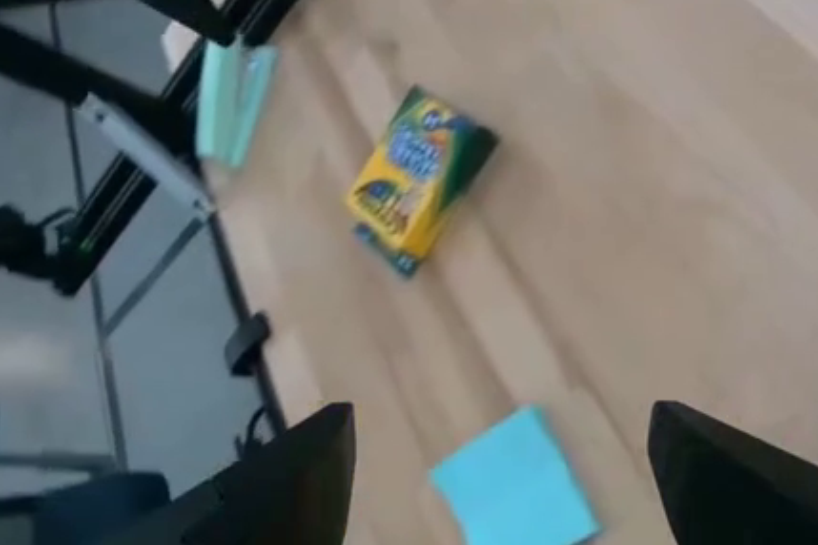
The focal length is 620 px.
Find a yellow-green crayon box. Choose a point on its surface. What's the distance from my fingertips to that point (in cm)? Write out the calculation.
Where the fingertips would meet: pixel (500, 425), depth: about 10.9 cm
Yellow-green crayon box: pixel (435, 145), depth: about 40.7 cm
Ahead = object depth - fingertip depth = 40.7 - 10.9 = 29.8 cm
Right of the fingertips: about -1.4 cm
Down from the fingertips: about -13.4 cm
Straight-line distance = sqrt(ahead^2 + right^2 + down^2) = sqrt(29.8^2 + (-1.4)^2 + (-13.4)^2) = 32.7 cm
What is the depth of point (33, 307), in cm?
284.0
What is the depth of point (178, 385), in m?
2.026
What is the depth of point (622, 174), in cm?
35.5
